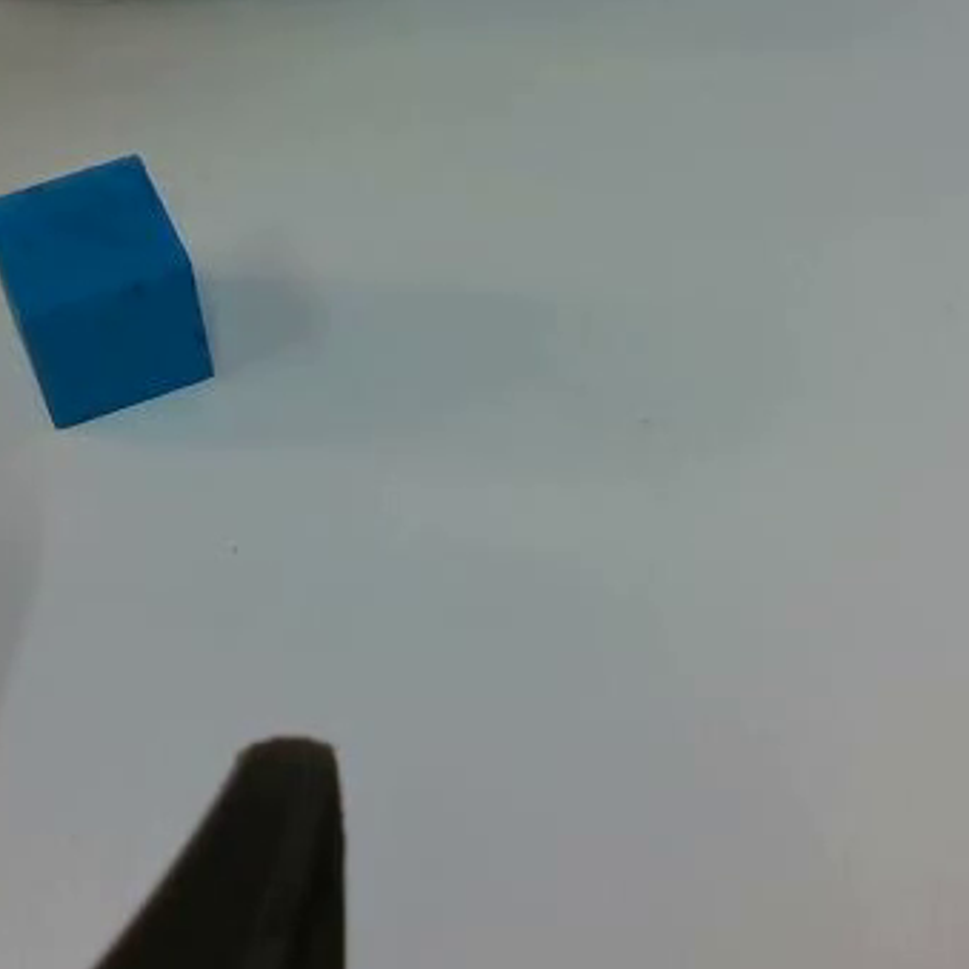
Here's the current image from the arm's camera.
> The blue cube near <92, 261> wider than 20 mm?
Yes
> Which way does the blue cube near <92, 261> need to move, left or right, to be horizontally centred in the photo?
right
